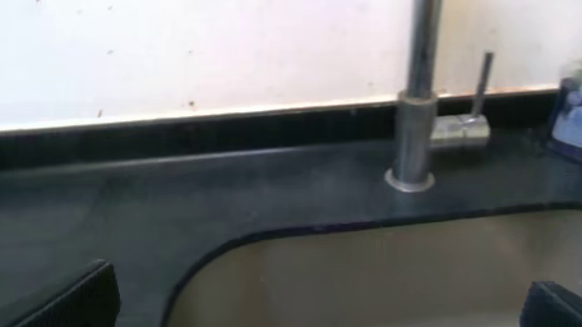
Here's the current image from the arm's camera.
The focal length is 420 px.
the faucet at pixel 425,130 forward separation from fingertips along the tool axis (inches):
11
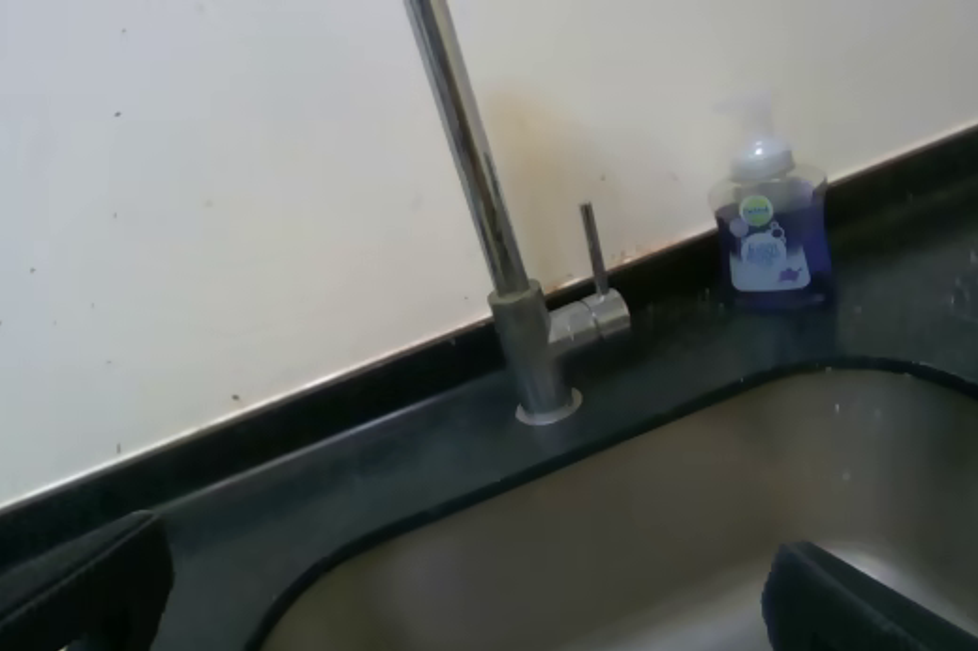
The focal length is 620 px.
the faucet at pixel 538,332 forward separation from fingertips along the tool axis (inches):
12
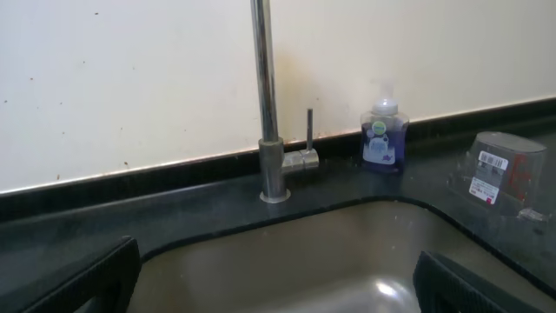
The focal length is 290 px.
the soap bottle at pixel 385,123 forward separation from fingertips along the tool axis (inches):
15
